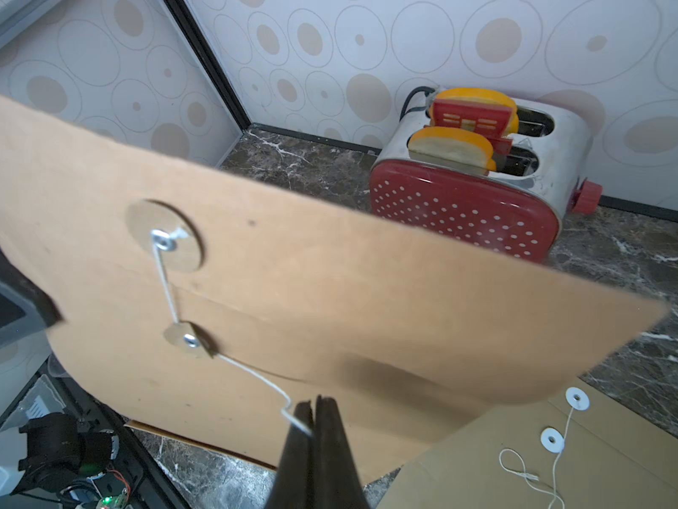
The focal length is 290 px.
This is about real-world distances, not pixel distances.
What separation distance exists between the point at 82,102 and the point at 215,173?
742 millimetres

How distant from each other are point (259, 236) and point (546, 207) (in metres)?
0.361

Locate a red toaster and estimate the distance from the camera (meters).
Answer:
(464, 198), 0.361 meters

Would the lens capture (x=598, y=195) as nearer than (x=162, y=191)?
No

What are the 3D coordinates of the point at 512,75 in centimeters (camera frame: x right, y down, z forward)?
(26.2, -25.5, 45.6)

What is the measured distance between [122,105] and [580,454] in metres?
0.973

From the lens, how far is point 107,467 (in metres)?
0.461

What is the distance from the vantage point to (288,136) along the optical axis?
0.774 m

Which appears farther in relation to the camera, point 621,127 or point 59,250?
point 621,127

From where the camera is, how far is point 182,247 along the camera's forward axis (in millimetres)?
79

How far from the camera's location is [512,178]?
0.339 m

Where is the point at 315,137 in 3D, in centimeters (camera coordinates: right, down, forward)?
(-6.6, -29.0, 75.2)

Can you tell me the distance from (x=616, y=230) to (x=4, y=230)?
687 millimetres

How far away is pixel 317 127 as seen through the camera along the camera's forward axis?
75.1cm

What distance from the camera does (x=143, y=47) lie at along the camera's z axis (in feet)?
1.967

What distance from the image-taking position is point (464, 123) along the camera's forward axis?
0.354m

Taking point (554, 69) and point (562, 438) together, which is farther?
point (554, 69)

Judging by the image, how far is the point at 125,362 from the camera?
0.498 feet
